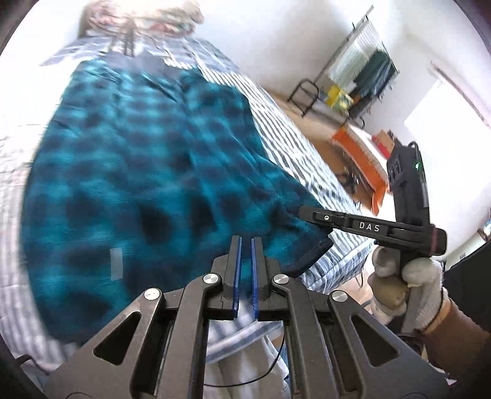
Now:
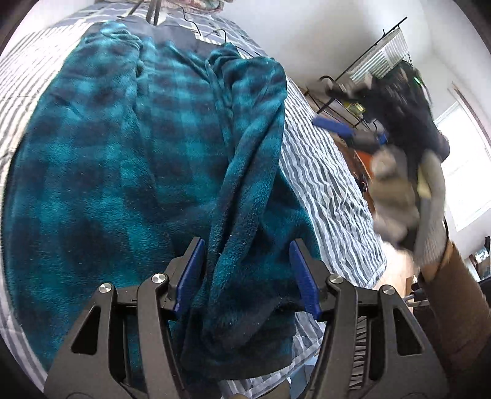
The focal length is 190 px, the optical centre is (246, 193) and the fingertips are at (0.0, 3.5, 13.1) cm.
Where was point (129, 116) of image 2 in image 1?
[110, 131]
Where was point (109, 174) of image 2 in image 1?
[96, 167]
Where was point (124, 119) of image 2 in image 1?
[106, 134]
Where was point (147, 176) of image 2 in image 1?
[122, 168]
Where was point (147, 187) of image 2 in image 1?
[121, 174]
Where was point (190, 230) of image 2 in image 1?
[152, 202]
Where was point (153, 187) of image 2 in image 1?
[126, 174]
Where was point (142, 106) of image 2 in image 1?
[119, 124]
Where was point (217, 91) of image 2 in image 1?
[181, 106]
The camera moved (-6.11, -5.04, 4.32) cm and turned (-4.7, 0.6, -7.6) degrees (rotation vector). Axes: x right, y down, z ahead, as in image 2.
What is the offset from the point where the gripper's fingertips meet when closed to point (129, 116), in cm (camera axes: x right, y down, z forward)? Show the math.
In image 1: (110, 131)
Lens distortion: too large to triangulate
Depth ~ 14.0 cm
Right of the camera ~ -10.7 cm
Down from the camera ~ -7.1 cm
Offset = (right, down, depth) - fingertips = (-10.7, -7.1, 14.0) - (0.0, 3.5, 13.1) = (-10.7, -10.6, 0.9) cm
Would the fingertips close on that exact spot? no
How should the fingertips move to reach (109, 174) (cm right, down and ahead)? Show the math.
In image 1: (96, 167)
Lens distortion: too large to triangulate
Depth ~ 11.5 cm
Right of the camera ~ -10.3 cm
Down from the camera ~ -1.4 cm
Offset = (right, down, depth) - fingertips = (-10.3, -1.4, 11.5) - (0.0, 3.5, 13.1) = (-10.3, -4.9, -1.6) cm
Would the fingertips close on that exact spot? no
